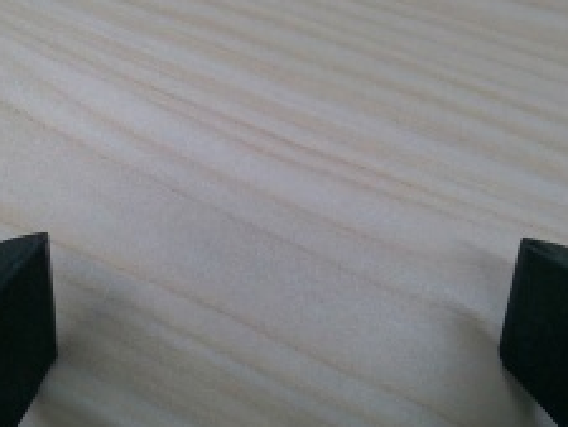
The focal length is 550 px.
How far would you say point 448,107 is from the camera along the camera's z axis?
5.29 inches

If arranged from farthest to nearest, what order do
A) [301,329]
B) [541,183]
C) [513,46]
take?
[513,46], [541,183], [301,329]

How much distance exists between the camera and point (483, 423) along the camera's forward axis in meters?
0.099

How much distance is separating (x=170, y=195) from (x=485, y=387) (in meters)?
0.071

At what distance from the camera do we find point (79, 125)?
12.2cm

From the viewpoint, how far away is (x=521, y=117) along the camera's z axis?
0.442 ft

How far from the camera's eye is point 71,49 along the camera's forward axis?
133 millimetres

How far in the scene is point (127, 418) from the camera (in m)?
0.093

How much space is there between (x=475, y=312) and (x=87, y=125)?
92 millimetres

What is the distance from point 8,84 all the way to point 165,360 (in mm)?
78

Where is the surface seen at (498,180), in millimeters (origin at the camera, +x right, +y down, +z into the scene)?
(46, -7, 125)

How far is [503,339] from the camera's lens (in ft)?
0.344

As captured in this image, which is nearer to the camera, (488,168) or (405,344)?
(405,344)

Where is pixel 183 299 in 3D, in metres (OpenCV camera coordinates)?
(-0.020, 0.017, 0.104)

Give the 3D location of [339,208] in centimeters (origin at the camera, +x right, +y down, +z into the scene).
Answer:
(1.1, -0.1, 11.8)

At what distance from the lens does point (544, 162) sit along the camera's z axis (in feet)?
0.422

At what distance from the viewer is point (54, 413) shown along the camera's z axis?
9.2 cm

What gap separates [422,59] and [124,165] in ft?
0.256

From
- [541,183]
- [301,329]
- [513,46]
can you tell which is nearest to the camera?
[301,329]

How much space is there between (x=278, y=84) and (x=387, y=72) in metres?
0.027

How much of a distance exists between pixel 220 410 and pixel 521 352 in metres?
0.052

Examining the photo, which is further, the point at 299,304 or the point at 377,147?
the point at 377,147
